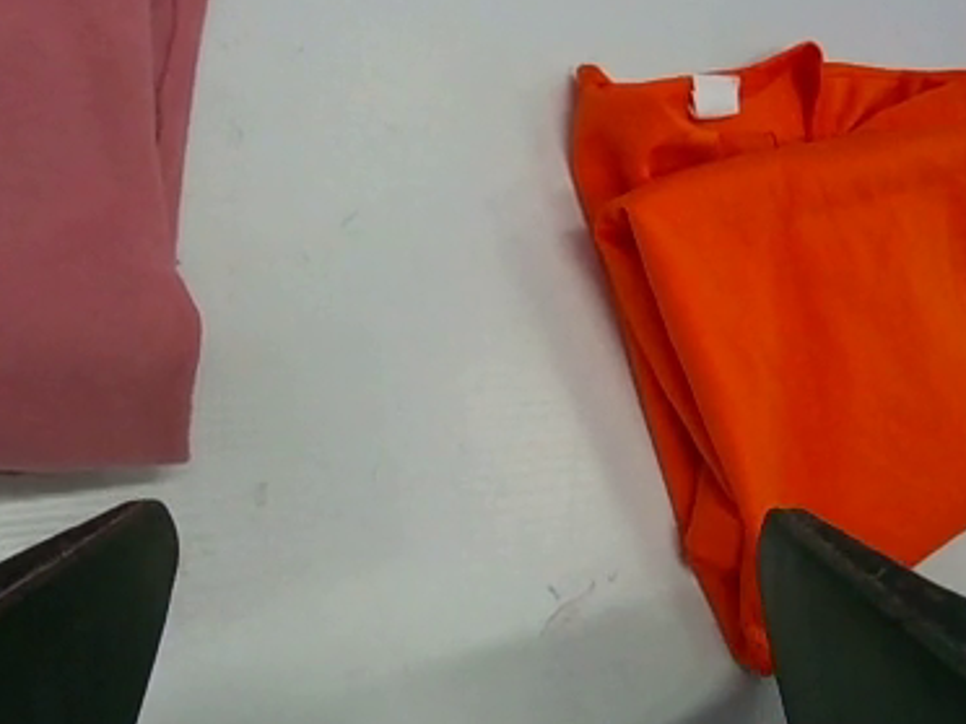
Prompt: Is the gripper going to be short of the orange-red cloth located at 837,356 even after moving 0.5 m in the direction it points? Return a boolean.
Response: False

Prompt: How far to the side of the end effector does the orange-red cloth located at 837,356 lie? Tell me briefly.
Response: 0.134 m to the right or so.

